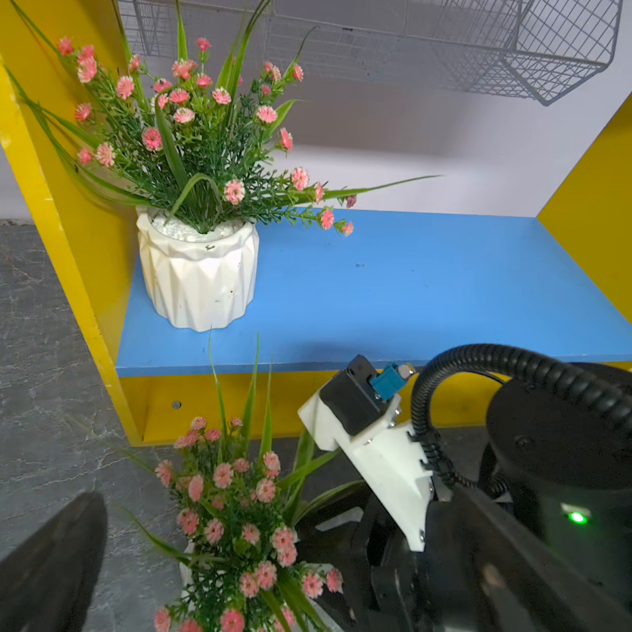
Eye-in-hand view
Input: Calculate the tool-frame translation, excluding approach, that aligns the gripper with the pink plant at [233, 189].
Output: I'd say 18 mm to the left and 60 mm up.
Input: Estimate the left/right move needed to align the gripper with the white pot at [198, 275].
Output: About 50 mm to the left.
Input: Distance the end effector must still advance to come level with the pink plant at [233, 189]?
Output: 113 mm ahead.
